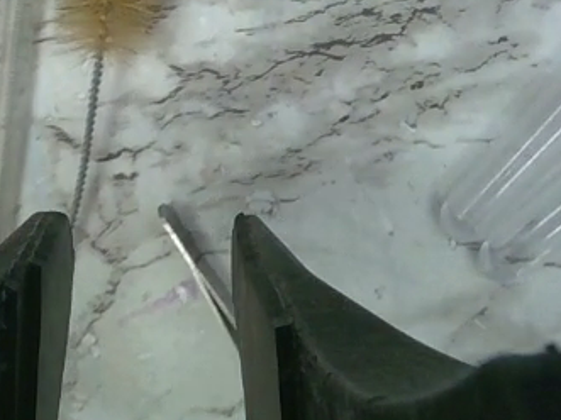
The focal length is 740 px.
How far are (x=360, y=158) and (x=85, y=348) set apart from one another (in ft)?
0.319

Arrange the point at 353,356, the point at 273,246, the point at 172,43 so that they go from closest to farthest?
the point at 353,356
the point at 273,246
the point at 172,43

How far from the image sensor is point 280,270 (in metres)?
0.111

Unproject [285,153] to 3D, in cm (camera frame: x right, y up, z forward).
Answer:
(0.1, 1.5, 19.3)

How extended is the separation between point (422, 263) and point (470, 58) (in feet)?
0.173

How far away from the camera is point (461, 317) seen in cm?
19.8

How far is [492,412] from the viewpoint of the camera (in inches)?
1.44

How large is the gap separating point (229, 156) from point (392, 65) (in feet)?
0.156

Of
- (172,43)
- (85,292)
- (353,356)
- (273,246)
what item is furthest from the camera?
(85,292)

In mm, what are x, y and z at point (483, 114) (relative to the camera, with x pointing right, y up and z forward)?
(48, 24, 185)

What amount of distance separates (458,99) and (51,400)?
0.387 ft

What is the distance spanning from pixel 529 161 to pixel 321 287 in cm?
10.0

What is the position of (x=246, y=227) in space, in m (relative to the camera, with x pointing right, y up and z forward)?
(-0.007, -0.003, 0.136)

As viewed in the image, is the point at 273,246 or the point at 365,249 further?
the point at 365,249

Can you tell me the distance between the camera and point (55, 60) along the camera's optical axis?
0.195m

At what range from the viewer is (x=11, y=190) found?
206 mm

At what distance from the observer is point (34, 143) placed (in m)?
0.202

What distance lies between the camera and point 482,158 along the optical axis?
0.615 feet

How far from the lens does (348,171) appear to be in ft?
0.631

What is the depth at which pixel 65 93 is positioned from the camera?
0.197 m

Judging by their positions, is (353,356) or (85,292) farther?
(85,292)

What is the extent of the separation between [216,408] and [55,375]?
95 millimetres

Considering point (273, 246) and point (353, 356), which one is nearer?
point (353, 356)
